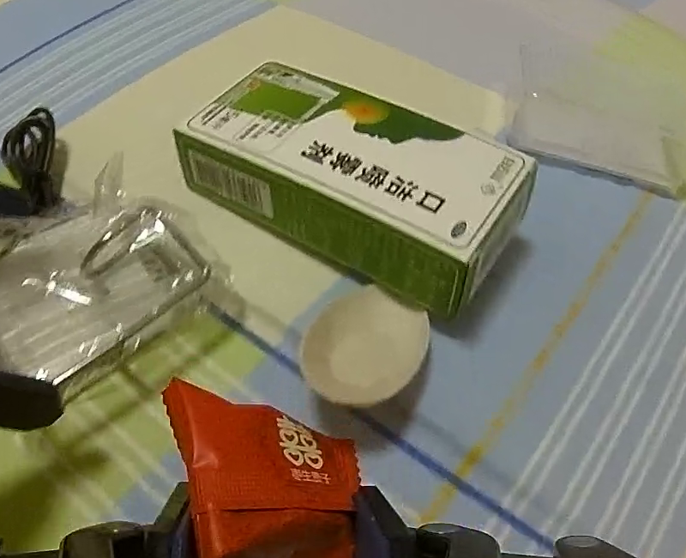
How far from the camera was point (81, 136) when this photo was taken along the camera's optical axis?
0.845ft

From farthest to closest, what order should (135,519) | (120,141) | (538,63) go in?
(538,63), (120,141), (135,519)

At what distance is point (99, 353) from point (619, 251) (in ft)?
0.63

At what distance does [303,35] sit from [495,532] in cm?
25.1

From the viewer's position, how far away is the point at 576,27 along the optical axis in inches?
13.77

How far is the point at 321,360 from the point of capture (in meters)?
0.18

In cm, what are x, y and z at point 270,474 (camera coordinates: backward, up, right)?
(-12.7, -4.0, -1.5)

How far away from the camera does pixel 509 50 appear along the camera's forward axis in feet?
1.06

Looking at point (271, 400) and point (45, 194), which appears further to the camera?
point (45, 194)

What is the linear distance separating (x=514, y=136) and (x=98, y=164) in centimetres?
17.7

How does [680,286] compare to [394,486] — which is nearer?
[394,486]

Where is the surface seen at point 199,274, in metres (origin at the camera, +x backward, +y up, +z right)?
(-0.185, 0.002, -0.042)

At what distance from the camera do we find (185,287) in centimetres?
18.2

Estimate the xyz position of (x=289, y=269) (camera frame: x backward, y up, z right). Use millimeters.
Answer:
(-219, 3, -18)

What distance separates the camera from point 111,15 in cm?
32.3

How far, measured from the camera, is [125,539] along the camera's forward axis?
9.5 centimetres

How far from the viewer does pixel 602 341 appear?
21.1 cm

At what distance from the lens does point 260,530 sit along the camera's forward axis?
0.12 metres

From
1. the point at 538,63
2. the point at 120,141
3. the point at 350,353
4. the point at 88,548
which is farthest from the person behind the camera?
the point at 538,63

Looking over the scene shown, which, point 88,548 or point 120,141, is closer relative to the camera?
point 88,548

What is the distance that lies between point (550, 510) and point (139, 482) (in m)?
0.12

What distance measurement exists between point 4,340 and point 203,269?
62 millimetres

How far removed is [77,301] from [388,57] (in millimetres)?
201
